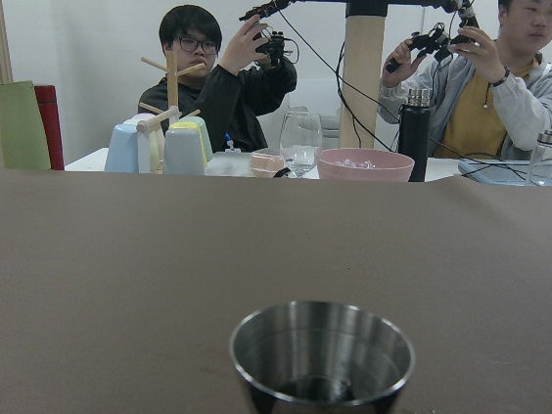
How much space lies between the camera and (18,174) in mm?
701

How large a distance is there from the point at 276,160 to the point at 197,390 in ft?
2.745

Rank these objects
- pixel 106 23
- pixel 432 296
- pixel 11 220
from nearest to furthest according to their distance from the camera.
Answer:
pixel 432 296 → pixel 11 220 → pixel 106 23

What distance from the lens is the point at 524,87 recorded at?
126.4 cm

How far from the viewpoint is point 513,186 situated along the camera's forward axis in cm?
70.7

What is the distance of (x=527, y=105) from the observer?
1.263 meters

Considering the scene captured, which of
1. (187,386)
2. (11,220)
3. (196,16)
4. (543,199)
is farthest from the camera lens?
(196,16)

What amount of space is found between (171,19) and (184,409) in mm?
1441

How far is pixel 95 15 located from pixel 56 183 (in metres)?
2.073

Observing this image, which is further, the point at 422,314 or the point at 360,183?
the point at 360,183

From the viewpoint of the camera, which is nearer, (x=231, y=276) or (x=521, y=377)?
(x=521, y=377)

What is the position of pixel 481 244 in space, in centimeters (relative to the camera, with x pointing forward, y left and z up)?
(49.0, -22.2, -4.0)

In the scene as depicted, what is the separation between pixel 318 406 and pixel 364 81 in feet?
3.903

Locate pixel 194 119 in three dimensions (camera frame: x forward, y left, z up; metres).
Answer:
(0.896, 0.160, 0.171)

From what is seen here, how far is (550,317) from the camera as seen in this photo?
0.353 metres

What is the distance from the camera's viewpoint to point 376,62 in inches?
48.72

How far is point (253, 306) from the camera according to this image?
35.9 cm

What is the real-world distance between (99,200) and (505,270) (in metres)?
0.484

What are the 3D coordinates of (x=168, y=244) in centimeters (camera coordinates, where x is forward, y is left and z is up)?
(47.1, 11.0, -3.8)

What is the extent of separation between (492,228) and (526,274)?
11.9cm

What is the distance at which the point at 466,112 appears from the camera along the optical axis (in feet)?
4.999

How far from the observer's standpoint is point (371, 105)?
4.141 ft

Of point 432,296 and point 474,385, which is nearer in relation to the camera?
point 474,385
